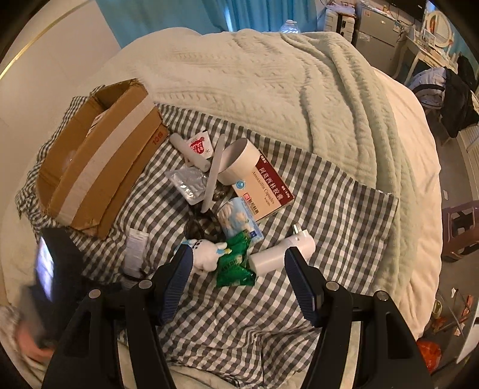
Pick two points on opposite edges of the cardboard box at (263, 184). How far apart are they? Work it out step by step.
Physical size ≈ 6.6 cm
Edge pixels: (244, 199), (278, 174)
Size in the image = sqrt((278 - 244)^2 + (199 - 174)^2) = 42 px
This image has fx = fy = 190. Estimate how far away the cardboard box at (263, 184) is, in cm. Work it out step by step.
Depth = focal length * physical size / size in the image = 190 * 6.6 / 42 = 29.9 cm
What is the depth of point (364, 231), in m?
0.26
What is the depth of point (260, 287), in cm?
23.6
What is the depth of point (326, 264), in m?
0.26
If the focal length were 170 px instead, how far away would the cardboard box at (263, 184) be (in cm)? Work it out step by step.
Depth = focal length * physical size / size in the image = 170 * 6.6 / 42 = 26.7 cm
